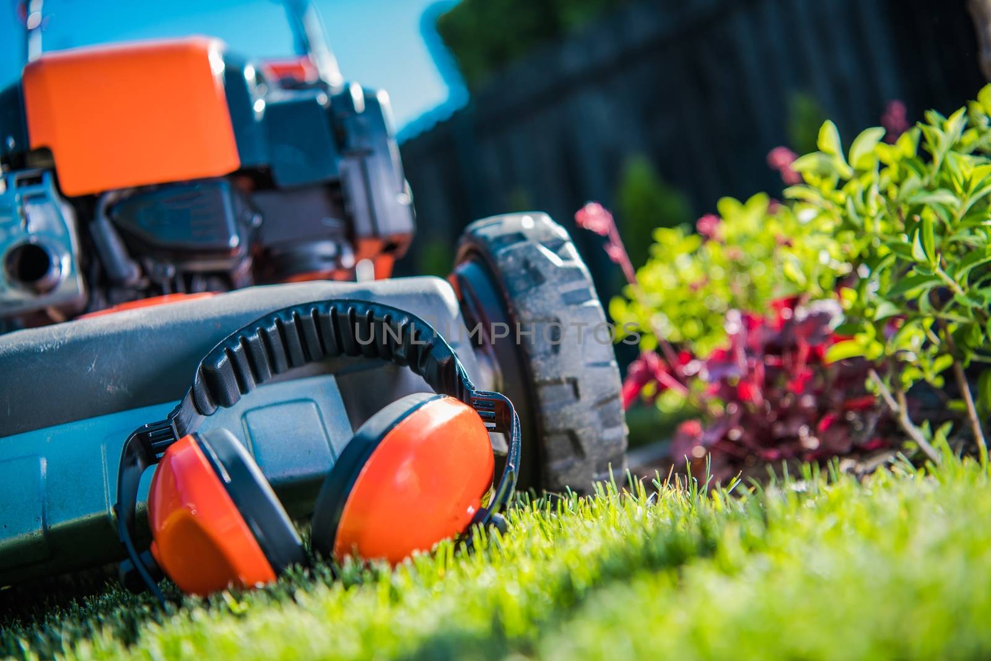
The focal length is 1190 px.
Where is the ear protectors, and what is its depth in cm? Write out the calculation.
Position in the image: (364, 485)
Opposite edges: (114, 508), (510, 404)
Span in the image = √((510 - 114)² + (508 - 404)²) = 409 px
Real span ≈ 18.2 cm
Distance from the camera = focal length × real span / span in the image = 1190 × 18.2 / 409 = 53.0 cm
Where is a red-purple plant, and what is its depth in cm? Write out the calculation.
Position in the image: (756, 381)
Opposite edges: (575, 218), (890, 444)
Span in the image = √((890 - 575)² + (444 - 218)²) = 388 px
Real span ≈ 27.0 cm
Distance from the camera = focal length × real span / span in the image = 1190 × 27.0 / 388 = 82.8 cm
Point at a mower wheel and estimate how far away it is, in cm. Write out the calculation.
Position in the image: (545, 347)
Opposite edges: (500, 216), (591, 487)
Span in the image = √((591 - 500)² + (487 - 216)²) = 286 px
Real span ≈ 16.1 cm
Distance from the camera = focal length × real span / span in the image = 1190 × 16.1 / 286 = 67.0 cm
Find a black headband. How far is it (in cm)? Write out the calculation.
Position in the image: (301, 350)
Opposite edges: (129, 436), (456, 356)
Span in the image = √((456 - 129)² + (436 - 356)²) = 337 px
Real span ≈ 17.3 cm
Distance from the camera = focal length × real span / span in the image = 1190 × 17.3 / 337 = 61.1 cm
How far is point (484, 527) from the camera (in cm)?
56.8
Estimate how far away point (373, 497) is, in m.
0.518
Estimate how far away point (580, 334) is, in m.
0.666
